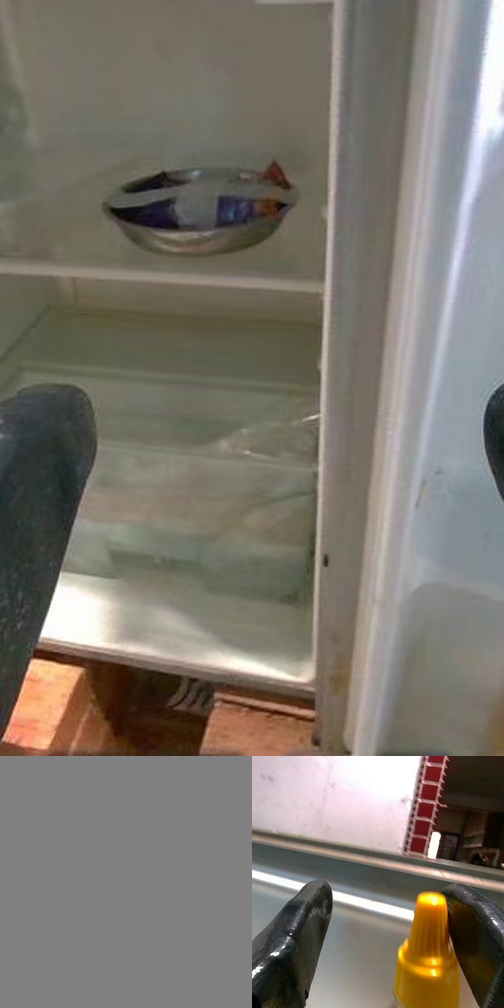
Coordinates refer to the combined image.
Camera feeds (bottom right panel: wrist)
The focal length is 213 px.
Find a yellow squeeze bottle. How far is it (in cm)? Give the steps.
Pixel: (428, 966)
Endpoints: (398, 949), (452, 949)
Apparent span = 452 - 398 = 54 px
Actual span ≈ 2.2 cm
Depth = focal length * actual span / apparent span = 213 * 2.2 / 54 = 8.7 cm
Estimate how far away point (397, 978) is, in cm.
9.1
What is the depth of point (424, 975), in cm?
8.1
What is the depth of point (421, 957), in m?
0.085
